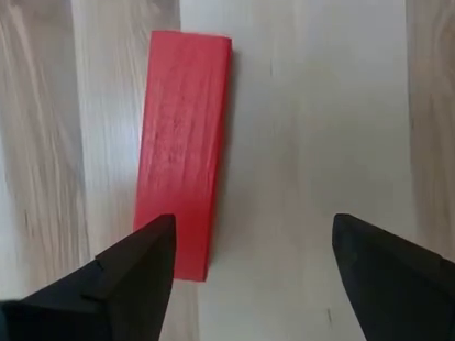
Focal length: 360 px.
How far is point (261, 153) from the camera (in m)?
0.14
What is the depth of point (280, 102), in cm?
14.1
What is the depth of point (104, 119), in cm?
14.4
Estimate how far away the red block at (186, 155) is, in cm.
13.4
